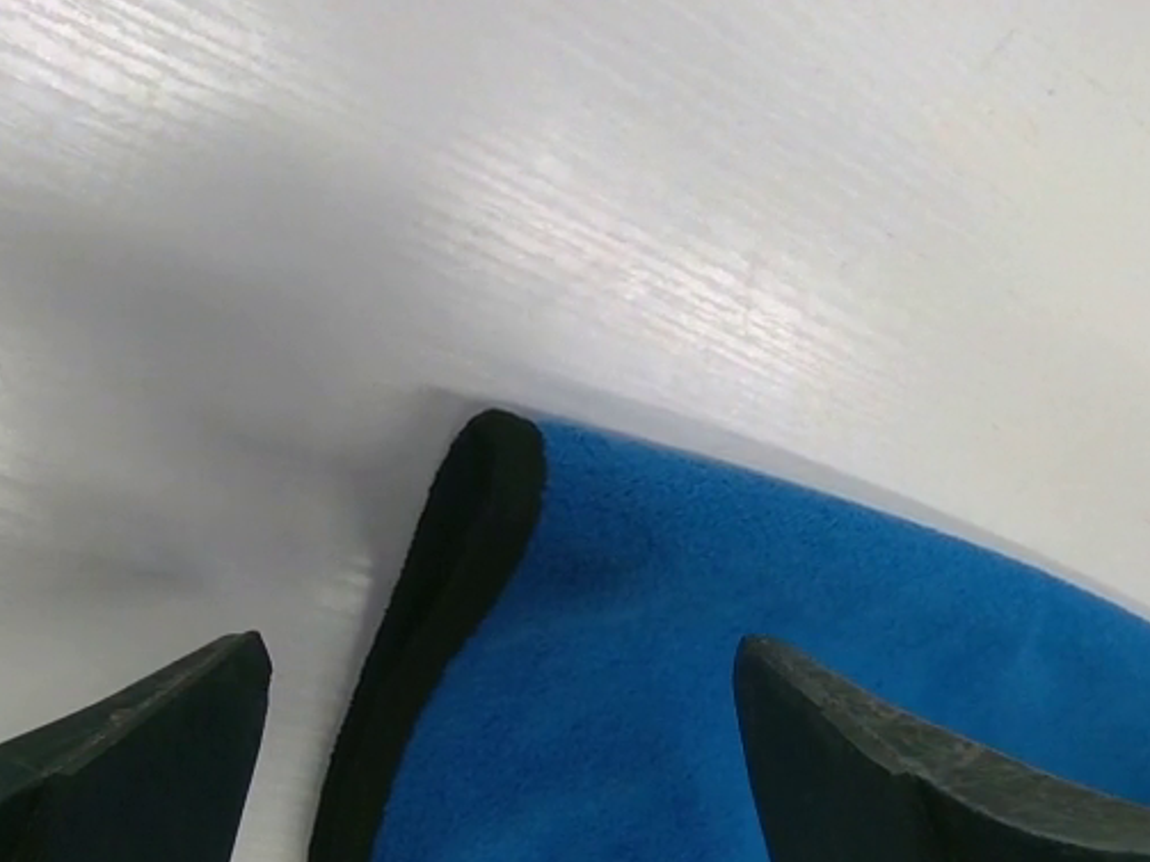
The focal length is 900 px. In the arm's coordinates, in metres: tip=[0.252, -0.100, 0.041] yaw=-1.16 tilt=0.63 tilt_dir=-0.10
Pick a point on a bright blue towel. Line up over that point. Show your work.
Bright blue towel: pixel (540, 817)
Where the gripper would land: (463, 601)
Error right in the image ≈ 0.018 m
Error up in the image ≈ -0.059 m
Image right, in the arm's axes = (cos(yaw), sin(yaw)) = (cos(-1.16), sin(-1.16)) = (0.399, -0.917)
Image up, in the arm's axes = (-sin(yaw), cos(yaw)) = (0.917, 0.399)
Move = error right × image right + error up × image up = 0.018 × (0.399, -0.917) + (-0.059) × (0.917, 0.399) = (-0.047, -0.040) m
Goal = tip + move = (0.252, -0.100) + (-0.047, -0.040) = (0.205, -0.140) m
Distance to move = √((-0.047)² + (-0.040)²) = 0.062 m
Lined up already (within 0.02 m)? 0.062 ≥ 0.02, so no
